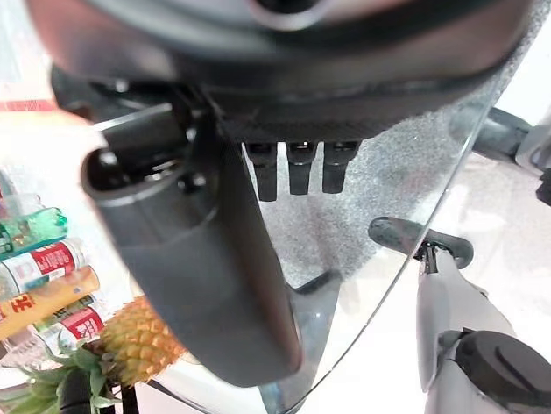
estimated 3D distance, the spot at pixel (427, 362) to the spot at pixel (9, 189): 82.3 centimetres.
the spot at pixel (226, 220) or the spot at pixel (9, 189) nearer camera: The spot at pixel (226, 220).
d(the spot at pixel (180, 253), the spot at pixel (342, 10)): 5.2 centimetres.
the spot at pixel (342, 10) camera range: 3.9 centimetres.
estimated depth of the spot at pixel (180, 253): 5.5 centimetres.
